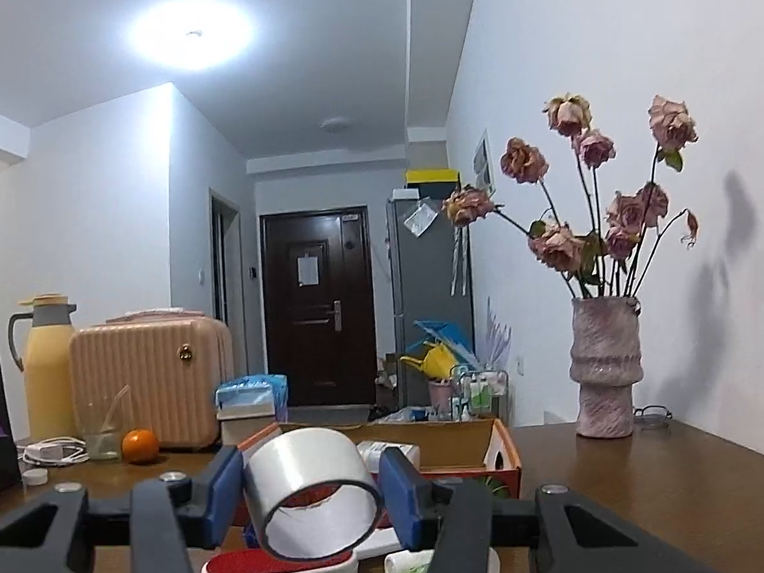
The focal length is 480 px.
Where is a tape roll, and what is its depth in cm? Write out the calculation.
Location: (301, 463)
Endpoints: (250, 515), (368, 473)
Size in the image = sqrt((368 - 250)**2 + (515 - 473)**2) = 125 px
Physical size ~ 3.5 cm
Distance = focal length * physical size / size in the image = 480 * 3.5 / 125 = 13.4 cm
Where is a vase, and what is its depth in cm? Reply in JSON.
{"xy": [607, 351], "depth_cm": 67.8}
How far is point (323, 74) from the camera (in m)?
3.082
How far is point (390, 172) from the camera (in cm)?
487.2
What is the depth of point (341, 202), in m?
5.007
